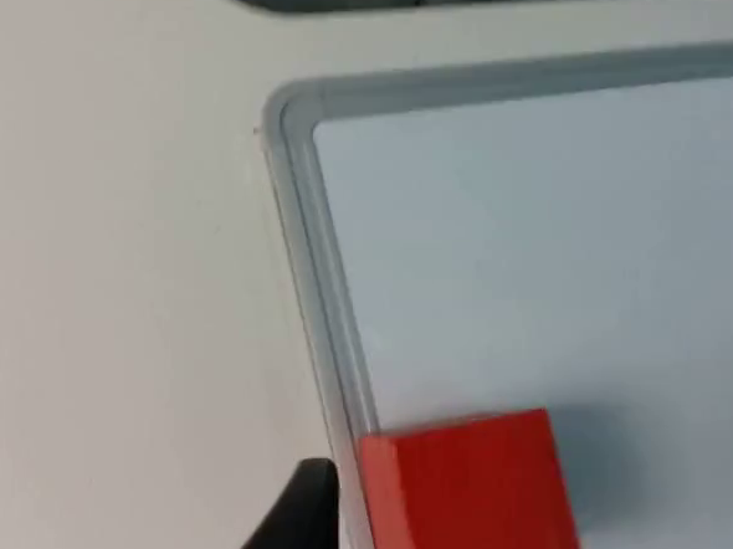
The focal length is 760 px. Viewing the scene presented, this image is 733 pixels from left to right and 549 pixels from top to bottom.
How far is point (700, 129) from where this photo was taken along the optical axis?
32.6cm

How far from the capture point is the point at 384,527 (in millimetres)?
238

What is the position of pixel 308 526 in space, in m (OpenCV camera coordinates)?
(-0.007, 0.029, 0.089)

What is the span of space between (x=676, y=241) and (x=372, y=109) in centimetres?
13.3

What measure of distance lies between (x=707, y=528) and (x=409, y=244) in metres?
0.151

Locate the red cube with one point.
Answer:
(473, 498)

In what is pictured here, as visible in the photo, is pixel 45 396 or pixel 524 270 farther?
pixel 524 270

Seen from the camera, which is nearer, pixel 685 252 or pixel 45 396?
pixel 45 396

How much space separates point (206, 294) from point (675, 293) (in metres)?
0.181

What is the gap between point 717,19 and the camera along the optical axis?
0.348 meters

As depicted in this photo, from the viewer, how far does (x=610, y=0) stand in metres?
0.342

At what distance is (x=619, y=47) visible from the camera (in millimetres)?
331

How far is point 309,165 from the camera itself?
0.283m

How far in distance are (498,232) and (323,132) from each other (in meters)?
0.077

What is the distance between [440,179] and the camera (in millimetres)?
293

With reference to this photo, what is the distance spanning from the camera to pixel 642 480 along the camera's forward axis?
277 mm

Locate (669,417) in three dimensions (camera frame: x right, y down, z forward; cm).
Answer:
(11.4, 5.4, 28.6)
